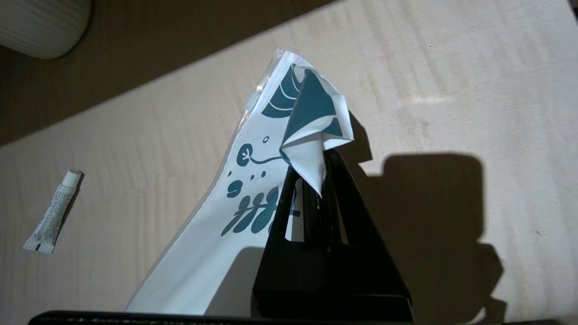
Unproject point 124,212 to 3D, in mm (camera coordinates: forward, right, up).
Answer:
(237, -134, -42)

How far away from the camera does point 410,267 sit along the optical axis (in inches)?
6.37

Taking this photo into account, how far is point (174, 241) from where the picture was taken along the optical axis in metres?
0.217

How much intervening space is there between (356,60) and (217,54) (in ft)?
0.341

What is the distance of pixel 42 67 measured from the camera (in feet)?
0.941

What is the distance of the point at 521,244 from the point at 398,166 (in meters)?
0.070

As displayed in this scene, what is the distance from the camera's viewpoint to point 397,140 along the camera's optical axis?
0.170 m

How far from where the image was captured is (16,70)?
0.298 m

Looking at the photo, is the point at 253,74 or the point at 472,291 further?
the point at 253,74

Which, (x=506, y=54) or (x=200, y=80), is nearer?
(x=506, y=54)

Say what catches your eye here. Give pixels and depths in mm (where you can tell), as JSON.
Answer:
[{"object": "tube", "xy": [52, 215], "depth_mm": 255}, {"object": "printed bag", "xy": [253, 180]}]

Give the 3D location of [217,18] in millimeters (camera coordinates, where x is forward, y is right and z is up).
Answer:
(223, -55, 109)

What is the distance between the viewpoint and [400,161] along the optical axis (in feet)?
0.552

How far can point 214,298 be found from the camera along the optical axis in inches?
7.52

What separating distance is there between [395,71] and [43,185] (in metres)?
0.317

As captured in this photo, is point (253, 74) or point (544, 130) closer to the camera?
point (544, 130)

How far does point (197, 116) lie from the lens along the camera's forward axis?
221 mm
